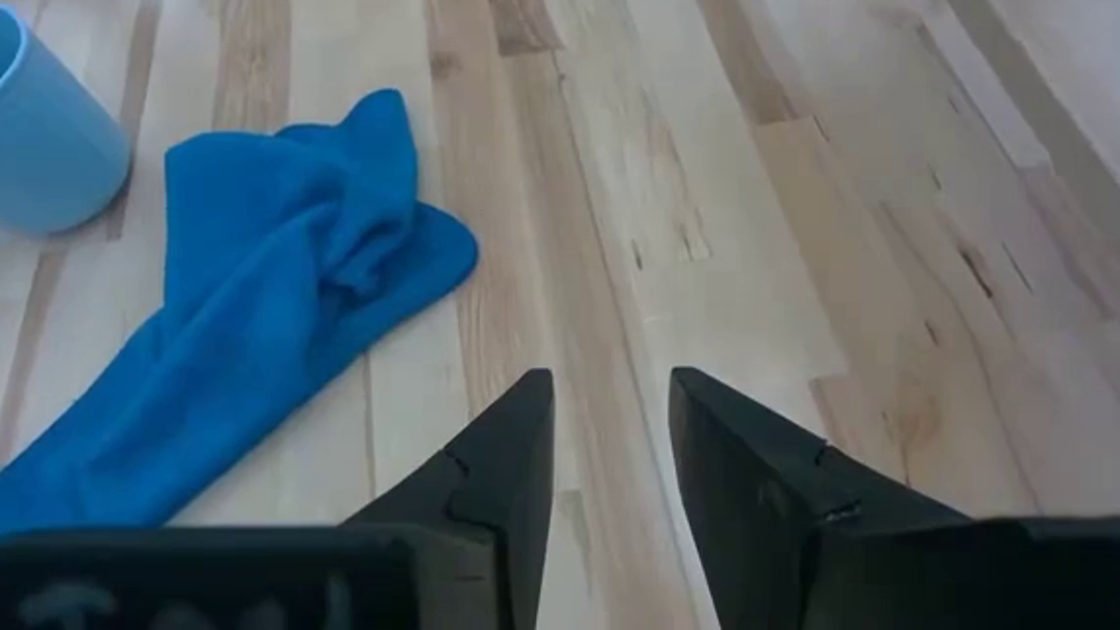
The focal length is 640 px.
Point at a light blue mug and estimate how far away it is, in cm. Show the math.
Location: (24, 141)
Edge pixels: (25, 22), (25, 231)
Size in the image = 231 - 22 = 209 px
Actual size ≈ 10.5 cm
Distance = focal length × actual size / size in the image = 640 × 10.5 / 209 = 32.2 cm
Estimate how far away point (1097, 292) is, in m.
0.307
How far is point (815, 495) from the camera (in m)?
0.062
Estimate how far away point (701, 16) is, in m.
0.409
